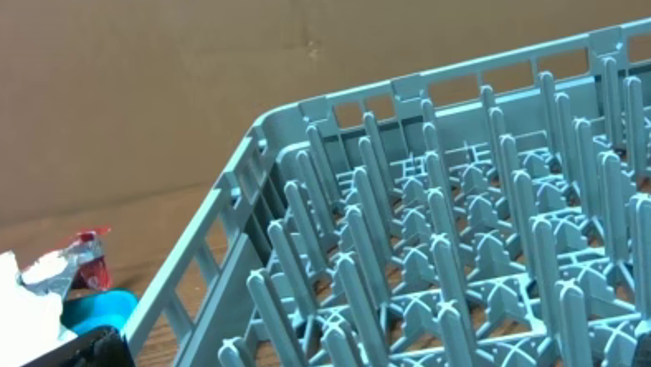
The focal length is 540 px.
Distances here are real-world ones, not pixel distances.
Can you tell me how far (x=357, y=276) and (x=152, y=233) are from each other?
0.388 metres

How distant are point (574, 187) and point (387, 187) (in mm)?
166

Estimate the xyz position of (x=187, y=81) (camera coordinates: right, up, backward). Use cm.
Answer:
(-15.8, 11.9, -63.7)

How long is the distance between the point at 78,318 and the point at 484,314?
1.077 feet

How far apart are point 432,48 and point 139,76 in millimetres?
340

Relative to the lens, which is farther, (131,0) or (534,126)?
(131,0)

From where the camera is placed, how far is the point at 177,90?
64.4cm

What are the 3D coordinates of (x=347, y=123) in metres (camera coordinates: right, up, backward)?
(0.024, 0.062, -0.547)

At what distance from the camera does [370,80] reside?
59.8cm

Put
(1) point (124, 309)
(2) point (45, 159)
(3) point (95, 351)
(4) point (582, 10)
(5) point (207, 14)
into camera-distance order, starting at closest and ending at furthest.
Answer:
1. (3) point (95, 351)
2. (1) point (124, 309)
3. (4) point (582, 10)
4. (5) point (207, 14)
5. (2) point (45, 159)

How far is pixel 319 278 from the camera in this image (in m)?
0.426

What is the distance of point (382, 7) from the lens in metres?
0.559

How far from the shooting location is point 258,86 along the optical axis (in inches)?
24.62

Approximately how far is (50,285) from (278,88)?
0.301 meters

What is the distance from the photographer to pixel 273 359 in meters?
0.373

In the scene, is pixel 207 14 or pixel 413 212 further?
pixel 207 14

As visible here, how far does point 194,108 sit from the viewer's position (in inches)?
25.67

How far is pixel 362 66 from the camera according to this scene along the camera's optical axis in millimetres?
593

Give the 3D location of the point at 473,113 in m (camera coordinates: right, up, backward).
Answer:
(0.142, 0.067, -0.502)

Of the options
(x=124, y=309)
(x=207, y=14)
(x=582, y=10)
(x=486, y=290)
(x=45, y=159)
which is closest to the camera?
(x=486, y=290)

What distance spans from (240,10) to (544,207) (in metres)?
0.379

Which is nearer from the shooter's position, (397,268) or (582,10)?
(397,268)

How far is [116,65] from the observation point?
2.109ft
